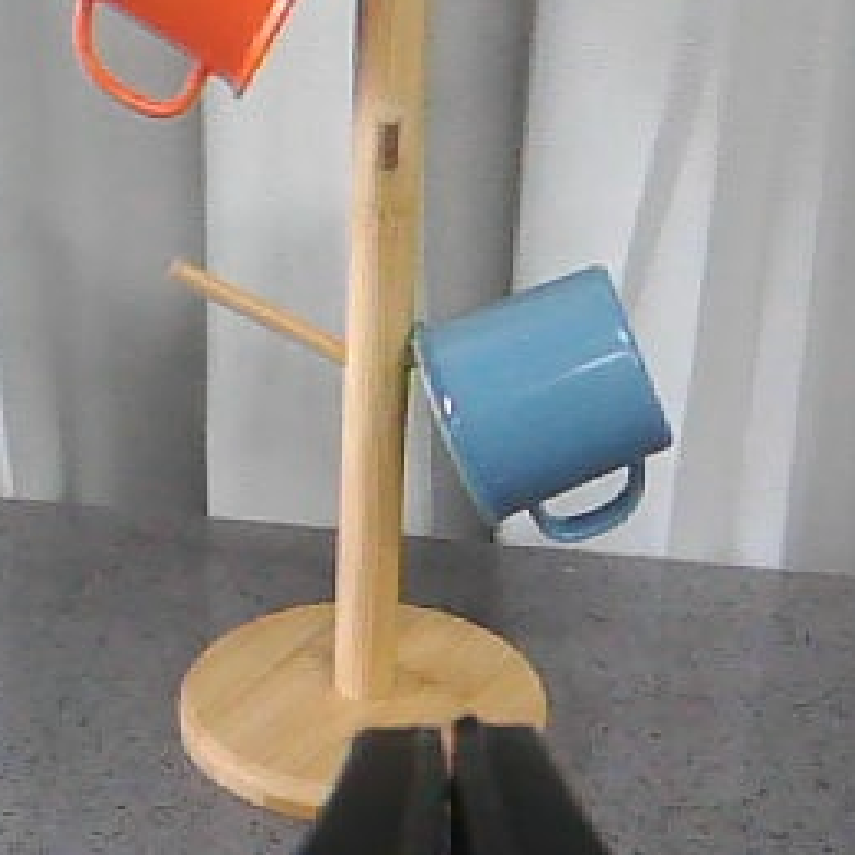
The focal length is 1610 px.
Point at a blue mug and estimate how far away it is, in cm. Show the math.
Pixel: (540, 392)
Edge pixels: (449, 451), (648, 382)
Size in the image = sqrt((648 - 449)**2 + (451 - 382)**2) = 211 px
Physical size ~ 6.7 cm
Depth = focal length * physical size / size in the image = 1610 * 6.7 / 211 = 51.1 cm
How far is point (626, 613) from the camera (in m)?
0.66
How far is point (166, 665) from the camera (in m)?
0.61
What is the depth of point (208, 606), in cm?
64.8
